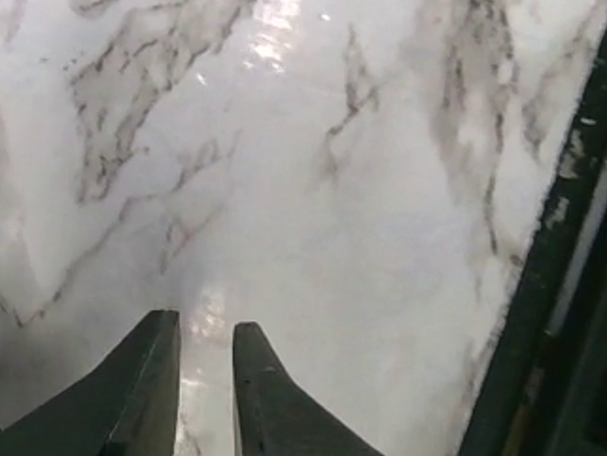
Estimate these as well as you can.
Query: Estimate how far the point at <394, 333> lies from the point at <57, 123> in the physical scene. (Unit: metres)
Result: About 0.099 meters
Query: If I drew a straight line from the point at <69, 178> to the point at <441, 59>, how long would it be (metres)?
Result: About 0.095 meters
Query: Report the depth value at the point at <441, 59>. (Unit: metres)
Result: About 0.188 meters
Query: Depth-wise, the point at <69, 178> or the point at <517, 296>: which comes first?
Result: The point at <69, 178>
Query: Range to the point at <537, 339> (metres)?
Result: About 0.213 meters
